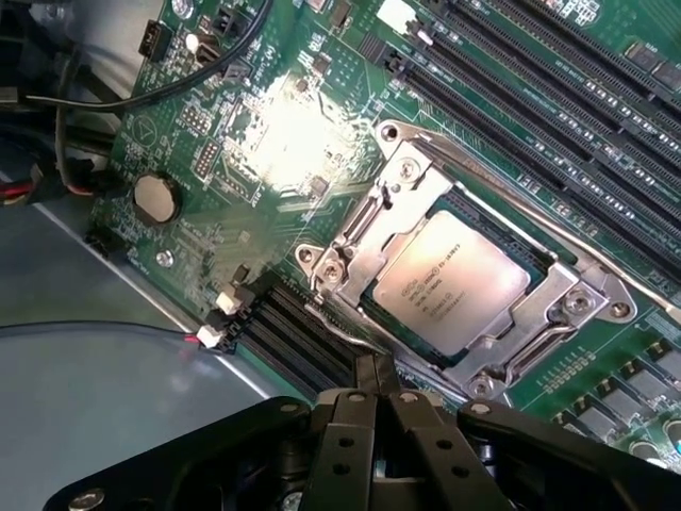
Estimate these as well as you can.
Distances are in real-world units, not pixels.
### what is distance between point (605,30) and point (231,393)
About 7.1 in

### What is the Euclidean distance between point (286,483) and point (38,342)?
About 4.3 in

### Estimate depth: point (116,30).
About 7.0 in

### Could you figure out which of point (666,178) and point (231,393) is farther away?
Point (231,393)

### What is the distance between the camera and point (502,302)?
About 5.4 in

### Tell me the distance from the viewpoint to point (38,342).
About 5.8 in

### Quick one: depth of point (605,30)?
About 4.5 in

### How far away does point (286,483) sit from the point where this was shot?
About 4.0 in

